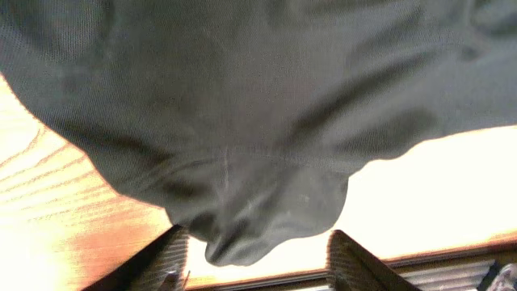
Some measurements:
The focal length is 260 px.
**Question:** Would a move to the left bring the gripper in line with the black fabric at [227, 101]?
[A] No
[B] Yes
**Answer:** B

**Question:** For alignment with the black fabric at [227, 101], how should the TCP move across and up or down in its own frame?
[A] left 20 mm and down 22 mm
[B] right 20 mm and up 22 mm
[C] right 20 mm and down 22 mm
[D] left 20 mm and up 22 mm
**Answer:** D

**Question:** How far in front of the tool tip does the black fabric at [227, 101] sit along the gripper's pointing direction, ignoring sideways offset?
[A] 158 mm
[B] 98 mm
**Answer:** B

